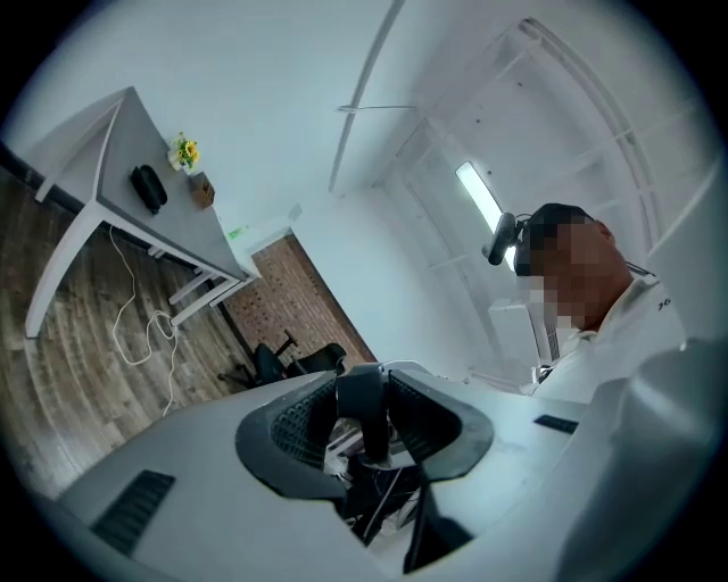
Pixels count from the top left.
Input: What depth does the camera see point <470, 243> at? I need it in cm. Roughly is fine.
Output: 217 centimetres
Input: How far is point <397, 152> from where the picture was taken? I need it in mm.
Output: 2028 millimetres
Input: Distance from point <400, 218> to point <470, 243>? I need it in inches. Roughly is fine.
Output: 48 inches
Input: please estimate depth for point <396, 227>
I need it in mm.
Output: 2734 millimetres
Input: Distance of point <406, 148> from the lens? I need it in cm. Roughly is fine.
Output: 194 centimetres
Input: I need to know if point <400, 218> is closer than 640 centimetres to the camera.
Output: Yes
